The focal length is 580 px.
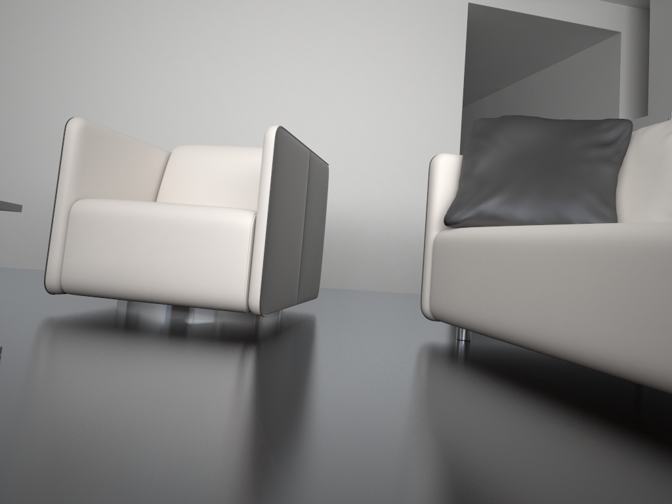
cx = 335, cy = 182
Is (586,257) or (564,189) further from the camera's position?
(564,189)

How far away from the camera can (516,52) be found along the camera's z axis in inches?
217

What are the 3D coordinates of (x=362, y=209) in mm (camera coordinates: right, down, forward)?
(191, 189, 4143)

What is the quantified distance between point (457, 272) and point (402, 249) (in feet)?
7.72

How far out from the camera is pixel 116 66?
151 inches

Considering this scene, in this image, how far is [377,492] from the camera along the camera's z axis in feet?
2.20

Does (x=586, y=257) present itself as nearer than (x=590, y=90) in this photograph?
Yes

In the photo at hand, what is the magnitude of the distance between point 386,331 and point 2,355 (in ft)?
4.05

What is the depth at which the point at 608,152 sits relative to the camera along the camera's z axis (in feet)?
6.24

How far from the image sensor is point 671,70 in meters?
4.27

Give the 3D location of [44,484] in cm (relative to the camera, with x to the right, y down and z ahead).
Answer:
(-31, 32, 62)

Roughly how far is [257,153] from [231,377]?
1.45m

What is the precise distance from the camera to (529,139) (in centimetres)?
203

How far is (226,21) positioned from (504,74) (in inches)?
131

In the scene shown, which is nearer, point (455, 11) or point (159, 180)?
point (159, 180)

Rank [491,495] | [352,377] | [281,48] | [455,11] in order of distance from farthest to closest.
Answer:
[455,11] > [281,48] > [352,377] > [491,495]

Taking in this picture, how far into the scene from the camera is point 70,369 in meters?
1.14

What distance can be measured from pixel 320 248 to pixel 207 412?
64.4 inches

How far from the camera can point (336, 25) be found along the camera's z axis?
4222 mm

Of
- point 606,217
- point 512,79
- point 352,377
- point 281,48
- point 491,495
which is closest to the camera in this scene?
point 491,495

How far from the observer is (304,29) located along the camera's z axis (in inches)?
164

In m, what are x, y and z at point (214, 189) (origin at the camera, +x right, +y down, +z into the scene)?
(-0.52, 0.03, 2.46)

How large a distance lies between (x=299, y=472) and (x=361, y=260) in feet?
11.2
